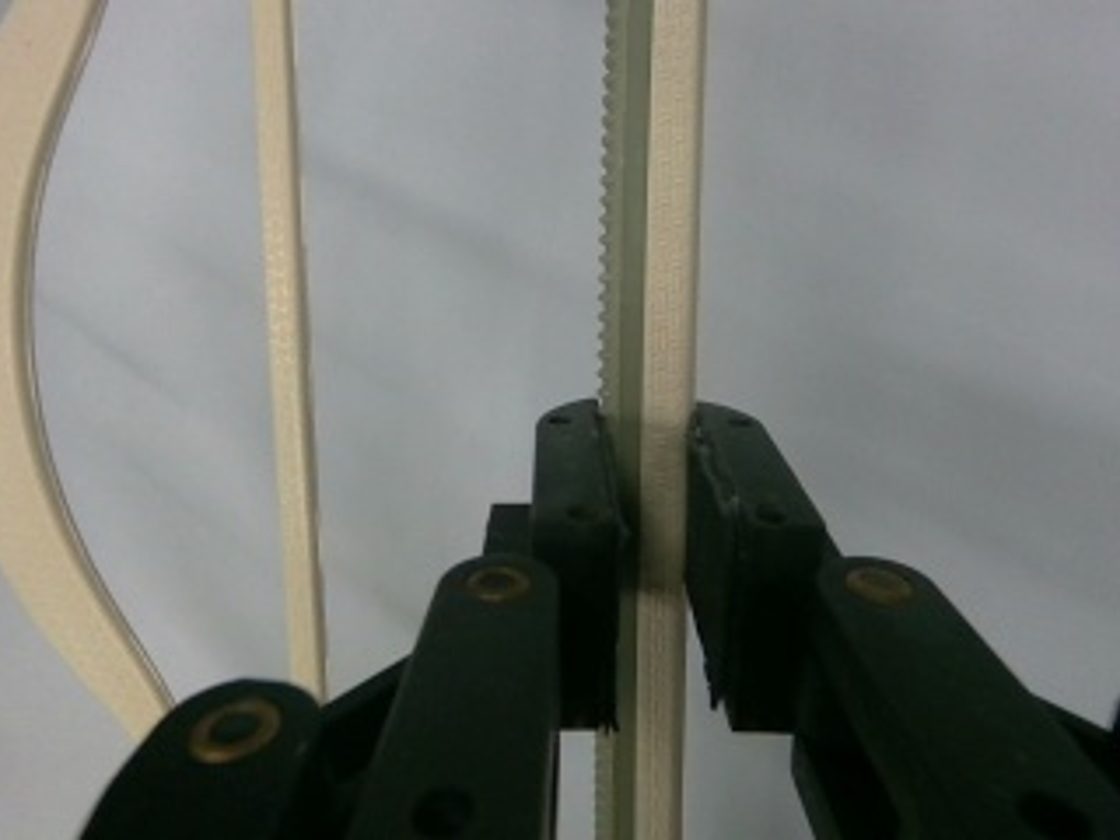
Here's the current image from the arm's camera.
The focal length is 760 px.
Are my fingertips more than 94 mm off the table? no
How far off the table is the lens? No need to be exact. It's 154 mm up.
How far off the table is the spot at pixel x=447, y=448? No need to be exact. It's 0 mm up.
